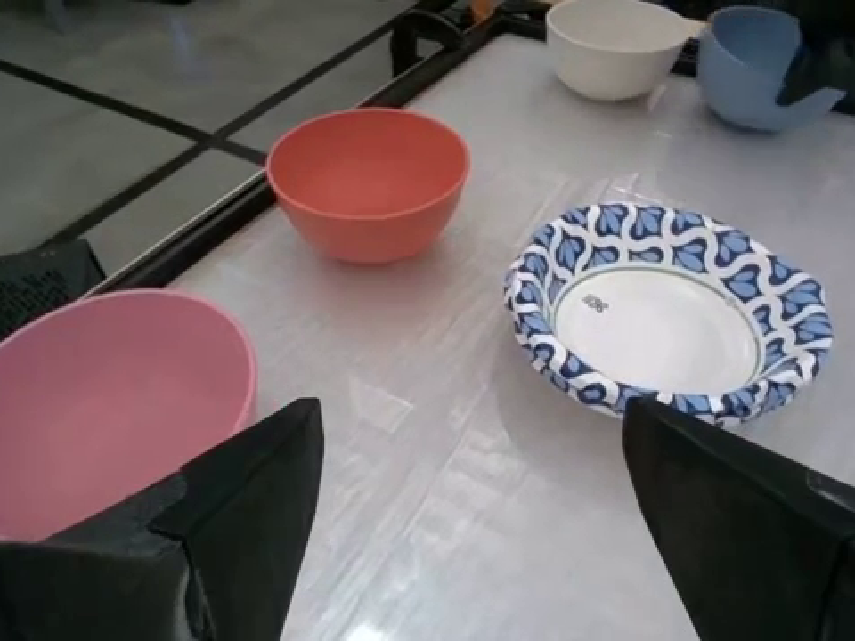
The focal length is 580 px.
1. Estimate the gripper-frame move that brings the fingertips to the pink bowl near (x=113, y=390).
Left 19.1 centimetres, down 9.6 centimetres, forward 20.6 centimetres.
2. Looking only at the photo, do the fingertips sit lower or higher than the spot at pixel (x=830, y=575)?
Higher.
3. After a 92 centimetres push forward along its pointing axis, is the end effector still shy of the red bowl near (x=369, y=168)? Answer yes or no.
No.
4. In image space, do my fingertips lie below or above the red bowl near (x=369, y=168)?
Below.
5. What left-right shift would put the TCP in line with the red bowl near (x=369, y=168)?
Left 5.5 centimetres.
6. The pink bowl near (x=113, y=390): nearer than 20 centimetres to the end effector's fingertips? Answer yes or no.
No.
